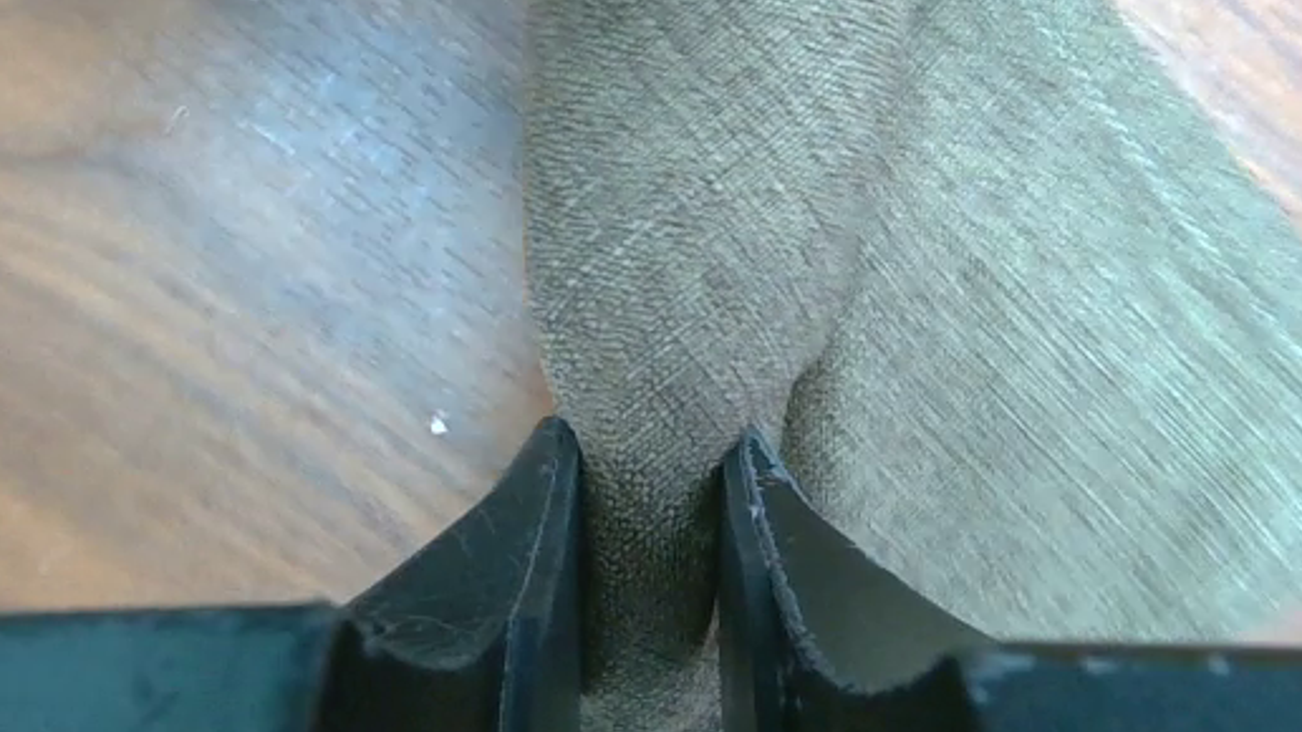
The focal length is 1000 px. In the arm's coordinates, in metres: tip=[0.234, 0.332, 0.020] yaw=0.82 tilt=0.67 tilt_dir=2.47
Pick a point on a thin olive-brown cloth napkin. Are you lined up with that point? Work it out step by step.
Thin olive-brown cloth napkin: pixel (891, 31)
Going straight down, the gripper lands at: (654, 443)
Error right in the picture: about 0.031 m
Error up in the picture: about 0.059 m
Picture right, in the arm's axes = (cos(yaw), sin(yaw)) = (cos(0.82), sin(0.82)) = (0.682, 0.731)
Picture up, in the arm's axes = (-sin(yaw), cos(yaw)) = (-0.731, 0.682)
Move = error right * picture right + error up * picture up = 0.031 * (0.682, 0.731) + 0.059 * (-0.731, 0.682) = (-0.022, 0.063) m
Target = tip + move = (0.234, 0.332) + (-0.022, 0.063) = (0.212, 0.395) m
Length of the move = sqrt((-0.022)^2 + 0.063^2) = 0.067 m
Lined up (within 0.02 m)? 0.067 >= 0.02, so no
